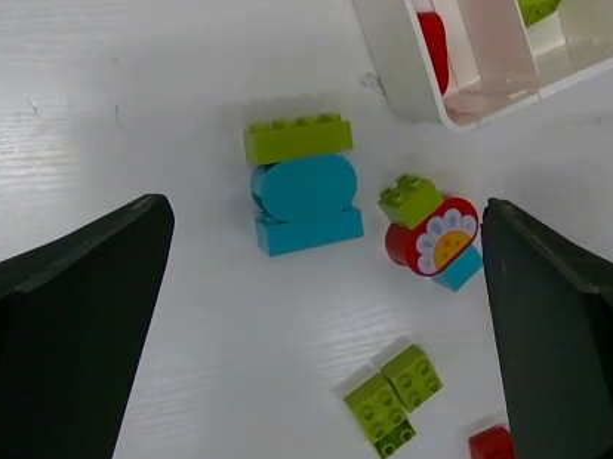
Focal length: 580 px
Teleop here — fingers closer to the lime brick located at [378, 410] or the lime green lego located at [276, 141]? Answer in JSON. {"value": "lime green lego"}
